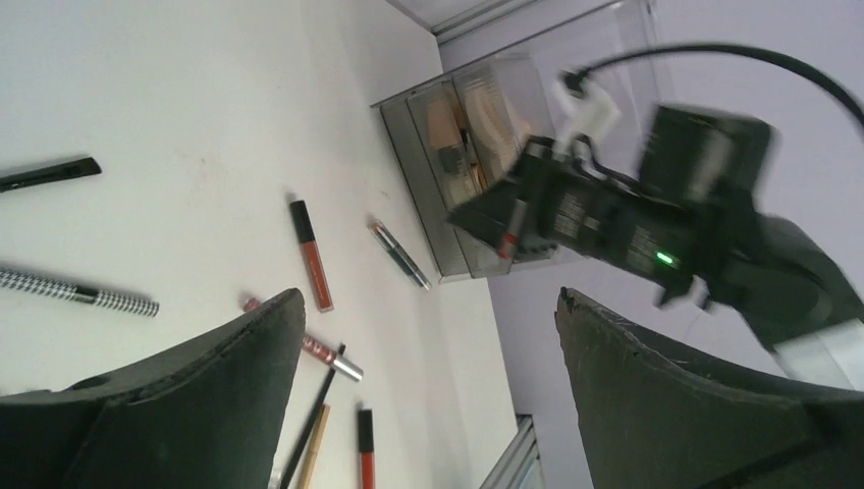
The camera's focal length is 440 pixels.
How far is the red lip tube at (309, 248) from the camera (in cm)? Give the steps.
True size: about 10.3 cm
Edge pixels: (296, 201), (326, 311)
Apparent size = sqrt((326 - 296)^2 + (311 - 201)^2) = 114 px
Depth = focal length * true size / apparent size = 440 * 10.3 / 114 = 39.8 cm
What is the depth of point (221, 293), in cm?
32.1
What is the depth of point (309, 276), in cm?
39.9
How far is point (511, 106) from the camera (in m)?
0.498
